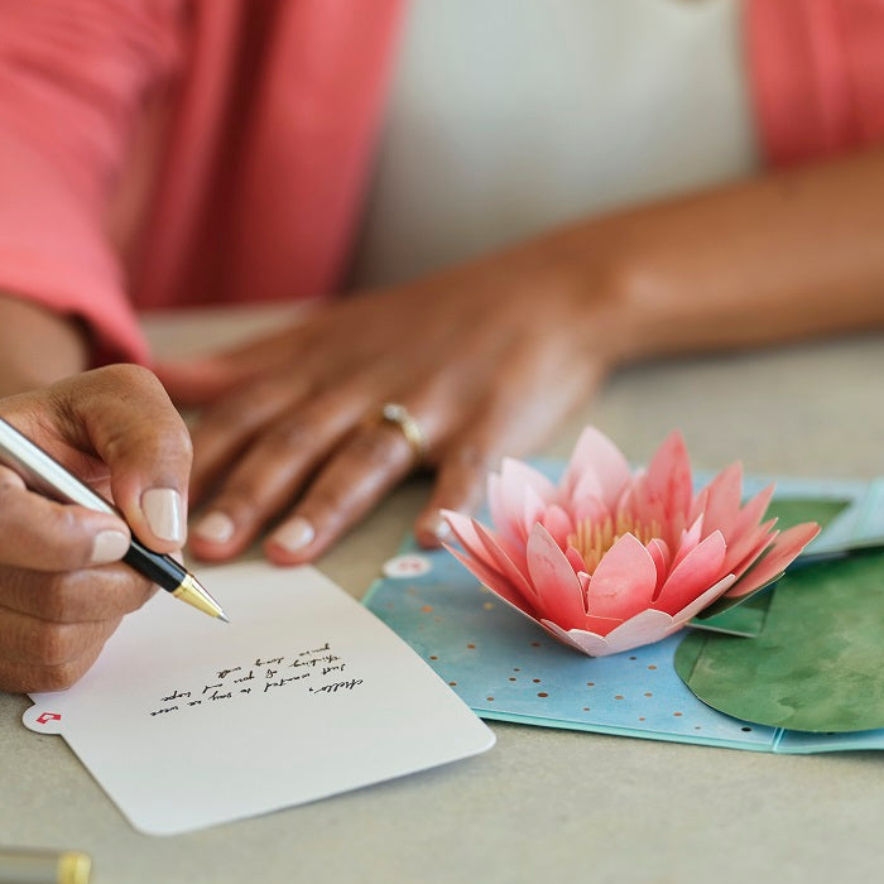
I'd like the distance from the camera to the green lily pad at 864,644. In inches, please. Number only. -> 26.8
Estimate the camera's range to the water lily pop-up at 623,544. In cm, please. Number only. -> 66.0
